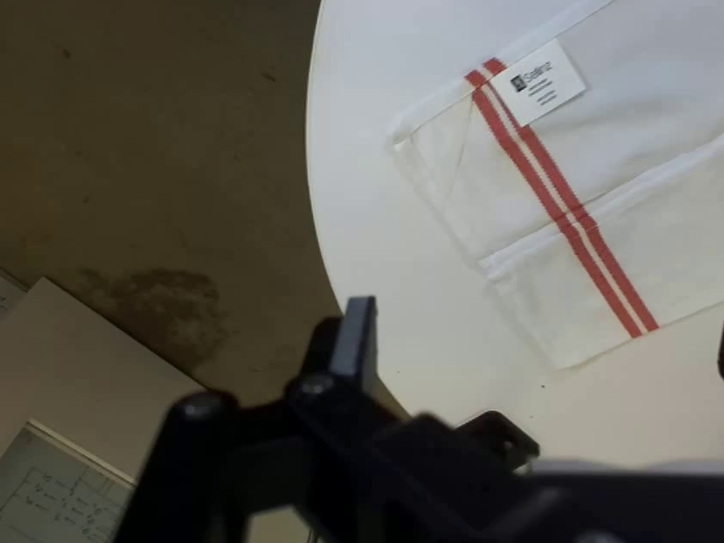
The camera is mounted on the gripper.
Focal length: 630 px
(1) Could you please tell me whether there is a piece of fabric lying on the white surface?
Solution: Yes, a piece of fabric is lying on it.
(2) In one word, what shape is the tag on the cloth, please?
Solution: Rectangular
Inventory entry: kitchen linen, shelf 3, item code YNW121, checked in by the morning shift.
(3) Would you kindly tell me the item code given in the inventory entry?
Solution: Item code YNW121
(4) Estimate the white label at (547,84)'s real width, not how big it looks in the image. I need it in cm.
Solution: 5.2
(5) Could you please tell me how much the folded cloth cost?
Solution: Sorry, the photo can't tell me.
